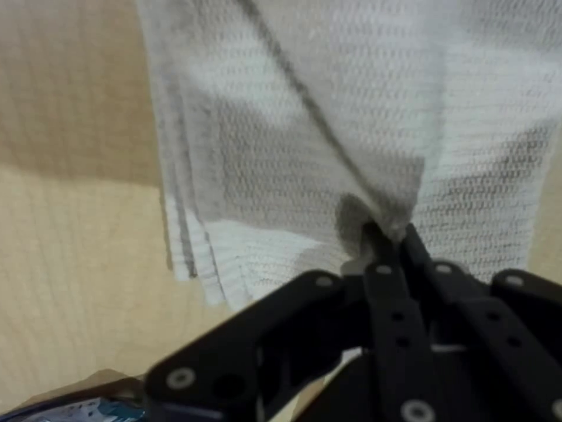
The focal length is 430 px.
The distance between the lens and the surface at (396, 302) is ten centimetres.
The scene depth at the surface at (249, 241) is nineteen centimetres.
The straight-line distance between the surface at (192, 358) and the surface at (229, 136) is nine centimetres.
